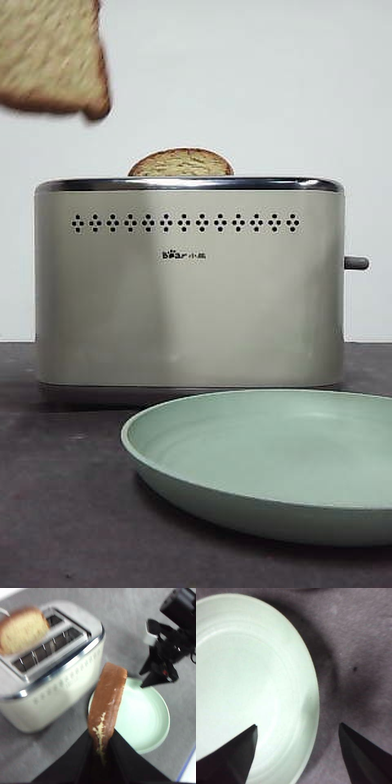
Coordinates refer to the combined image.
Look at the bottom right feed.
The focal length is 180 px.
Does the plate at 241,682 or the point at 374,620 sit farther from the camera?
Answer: plate at 241,682
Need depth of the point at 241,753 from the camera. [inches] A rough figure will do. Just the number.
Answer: 4
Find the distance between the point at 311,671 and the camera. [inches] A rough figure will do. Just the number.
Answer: 6
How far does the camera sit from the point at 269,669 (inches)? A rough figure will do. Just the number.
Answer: 7
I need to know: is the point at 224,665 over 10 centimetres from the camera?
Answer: yep
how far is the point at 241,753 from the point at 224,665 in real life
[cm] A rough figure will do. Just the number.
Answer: 12
